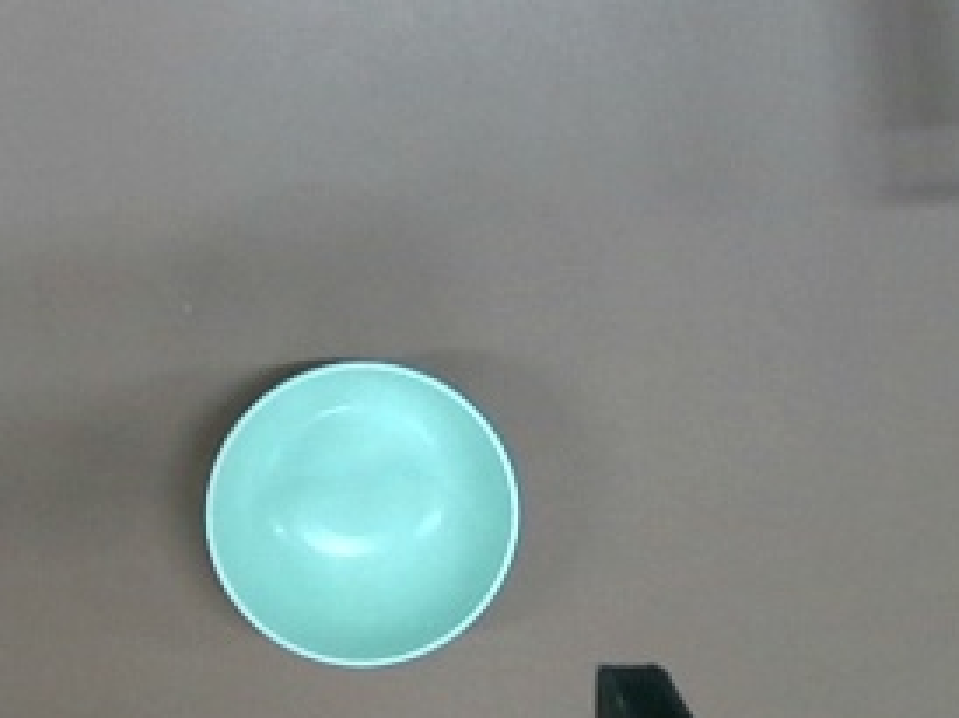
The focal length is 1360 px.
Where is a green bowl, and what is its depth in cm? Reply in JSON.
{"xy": [362, 520], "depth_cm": 63.6}
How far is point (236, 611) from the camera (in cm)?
64.5
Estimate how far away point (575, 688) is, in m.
0.649
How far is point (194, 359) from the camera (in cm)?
63.3
